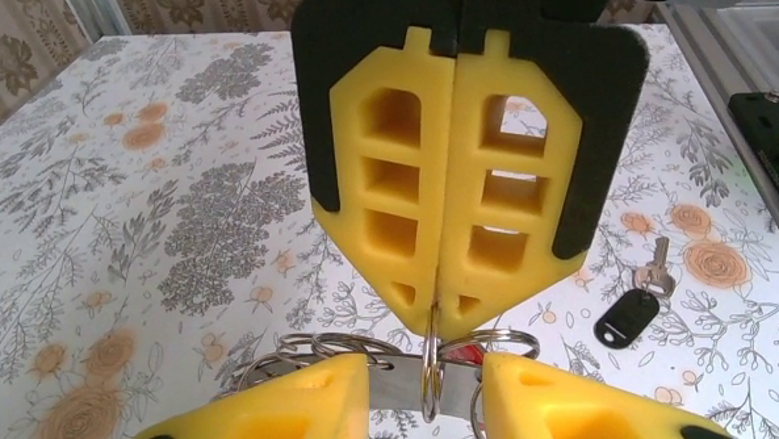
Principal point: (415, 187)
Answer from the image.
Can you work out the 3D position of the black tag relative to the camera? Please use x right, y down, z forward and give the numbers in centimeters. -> (13.5, 7.6, 31.3)
